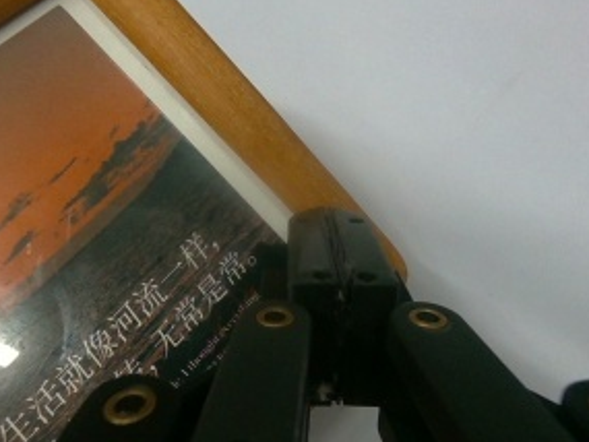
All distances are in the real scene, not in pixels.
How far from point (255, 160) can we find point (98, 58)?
38mm

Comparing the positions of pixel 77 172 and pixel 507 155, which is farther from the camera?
pixel 507 155

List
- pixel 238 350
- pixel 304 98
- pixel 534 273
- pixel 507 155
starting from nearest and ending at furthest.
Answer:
pixel 238 350 < pixel 534 273 < pixel 507 155 < pixel 304 98

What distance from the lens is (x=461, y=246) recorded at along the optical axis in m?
0.14

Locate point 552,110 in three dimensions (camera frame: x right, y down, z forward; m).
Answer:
(0.092, -0.039, 0.163)

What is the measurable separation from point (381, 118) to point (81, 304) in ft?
0.40

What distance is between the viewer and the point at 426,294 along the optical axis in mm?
133

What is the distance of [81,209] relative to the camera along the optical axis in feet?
0.28

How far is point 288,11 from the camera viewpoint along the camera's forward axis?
0.20 m

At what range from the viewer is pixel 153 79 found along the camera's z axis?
9.3 centimetres

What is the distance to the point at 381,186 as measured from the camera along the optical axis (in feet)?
0.50

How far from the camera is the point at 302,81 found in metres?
0.18

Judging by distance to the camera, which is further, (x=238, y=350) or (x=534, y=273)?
(x=534, y=273)

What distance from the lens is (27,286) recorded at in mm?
82

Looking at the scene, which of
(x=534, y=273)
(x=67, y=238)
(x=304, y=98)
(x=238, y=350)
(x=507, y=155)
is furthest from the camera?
(x=304, y=98)

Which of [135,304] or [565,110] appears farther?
[565,110]

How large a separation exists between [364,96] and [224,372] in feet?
0.45

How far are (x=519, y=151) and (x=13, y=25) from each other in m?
0.15

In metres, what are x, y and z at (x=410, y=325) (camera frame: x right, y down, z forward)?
(0.018, 0.016, 0.070)

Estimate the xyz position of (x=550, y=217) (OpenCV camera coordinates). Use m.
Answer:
(0.080, -0.001, 0.142)

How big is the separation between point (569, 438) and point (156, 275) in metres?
0.07

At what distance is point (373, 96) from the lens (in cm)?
17.3

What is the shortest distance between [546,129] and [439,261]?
0.216 ft
